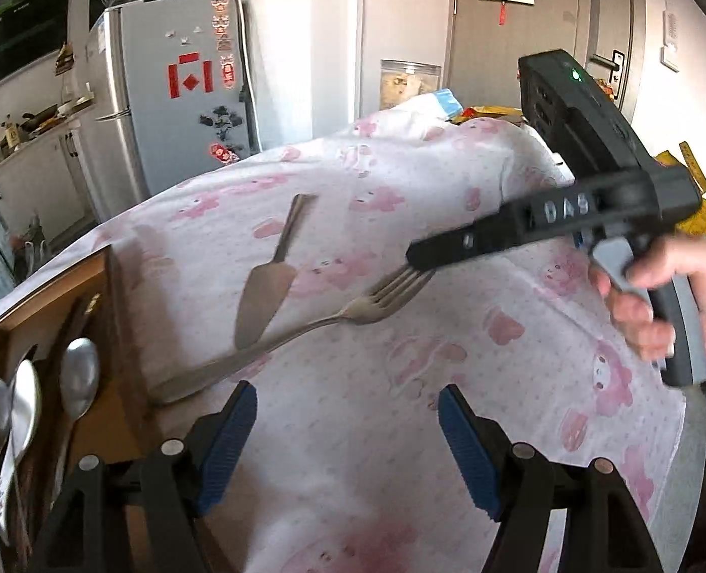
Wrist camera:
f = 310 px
So how far is the surface at (88, 343) from the surface at (385, 54) (centimetres)? Leave out the unit.

108.5

Work out how far the fork at pixel (298, 330) is from the camera's viewpoint. [centimetres] Leave out the unit.

19.1

